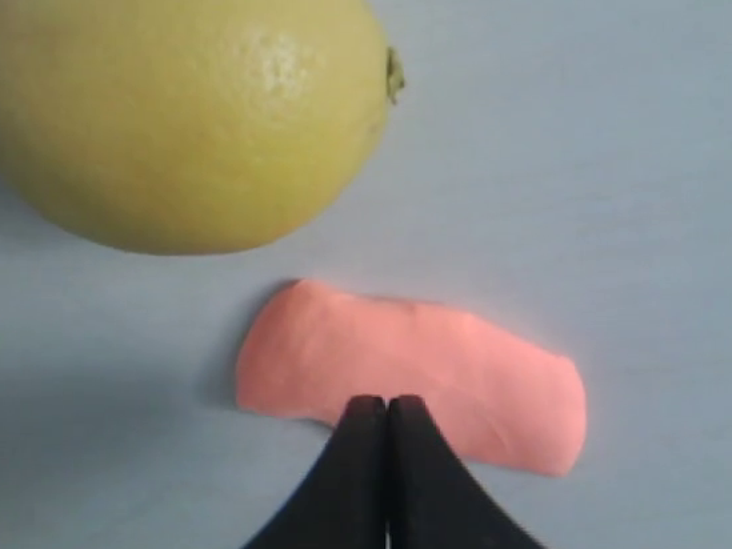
Does the spot at pixel (199,77) lie farther from the camera than the spot at pixel (538,421)?
No.
how far away is the spot at pixel (90,440) from the camera in this shot
Use millimetres.
175
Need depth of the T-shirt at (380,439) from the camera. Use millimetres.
Not visible.
The yellow lemon at (175,101): less than 40 millimetres from camera?
No.
